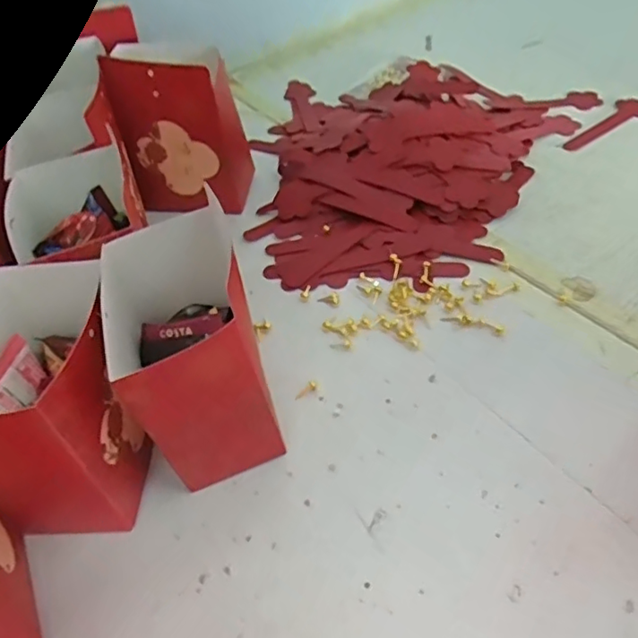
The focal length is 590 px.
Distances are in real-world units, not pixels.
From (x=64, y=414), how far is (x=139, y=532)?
112 mm

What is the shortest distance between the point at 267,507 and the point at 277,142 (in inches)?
15.95

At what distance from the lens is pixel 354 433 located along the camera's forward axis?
390 millimetres

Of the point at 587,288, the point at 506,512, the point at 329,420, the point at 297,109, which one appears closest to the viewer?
the point at 506,512

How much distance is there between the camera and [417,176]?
1.725 feet

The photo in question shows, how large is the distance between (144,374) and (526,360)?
0.267 m

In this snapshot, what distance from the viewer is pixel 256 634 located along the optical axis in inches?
12.32

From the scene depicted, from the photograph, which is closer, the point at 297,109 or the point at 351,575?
the point at 351,575

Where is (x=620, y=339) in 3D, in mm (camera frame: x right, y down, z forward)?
(216, 14, 422)

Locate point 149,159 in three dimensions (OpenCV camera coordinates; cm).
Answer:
(-14.9, -14.1, 51.8)

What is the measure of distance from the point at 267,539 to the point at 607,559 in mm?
190

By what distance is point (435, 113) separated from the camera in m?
0.564

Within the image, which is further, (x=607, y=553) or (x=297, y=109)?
(x=297, y=109)

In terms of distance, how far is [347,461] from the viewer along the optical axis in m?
0.377

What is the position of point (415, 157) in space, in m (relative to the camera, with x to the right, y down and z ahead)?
(0.088, -0.147, 0.535)

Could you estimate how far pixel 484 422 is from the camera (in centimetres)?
38.7

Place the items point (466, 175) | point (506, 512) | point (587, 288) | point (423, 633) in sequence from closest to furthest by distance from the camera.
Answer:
point (423, 633), point (506, 512), point (587, 288), point (466, 175)

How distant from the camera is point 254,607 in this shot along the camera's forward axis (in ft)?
1.056

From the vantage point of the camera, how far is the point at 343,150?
557mm

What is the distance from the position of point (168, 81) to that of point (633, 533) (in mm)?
441

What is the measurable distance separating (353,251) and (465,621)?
0.292 meters

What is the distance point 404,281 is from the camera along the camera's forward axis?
0.468 metres

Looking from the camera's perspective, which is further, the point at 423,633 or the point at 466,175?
the point at 466,175
